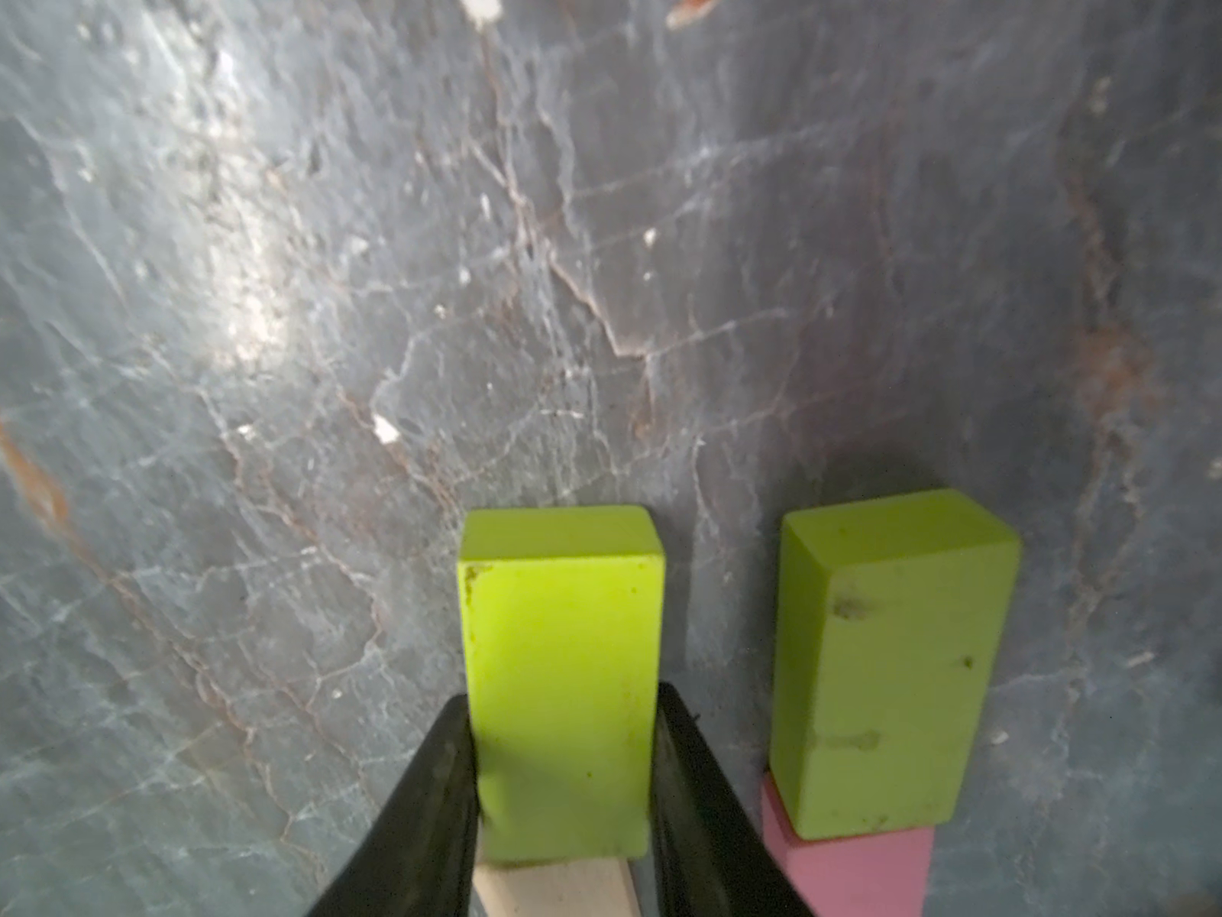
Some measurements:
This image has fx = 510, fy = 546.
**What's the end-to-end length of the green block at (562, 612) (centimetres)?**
Estimated 6.2 cm.

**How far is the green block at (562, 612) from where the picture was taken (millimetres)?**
Around 75 mm.

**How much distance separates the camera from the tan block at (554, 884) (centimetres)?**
Looks like 10.0 cm.

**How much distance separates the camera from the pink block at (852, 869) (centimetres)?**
About 10.2 cm from the camera.

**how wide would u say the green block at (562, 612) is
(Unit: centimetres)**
Just about 3.0 cm.

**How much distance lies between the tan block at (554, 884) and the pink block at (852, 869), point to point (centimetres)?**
Straight line: 5.9 cm.

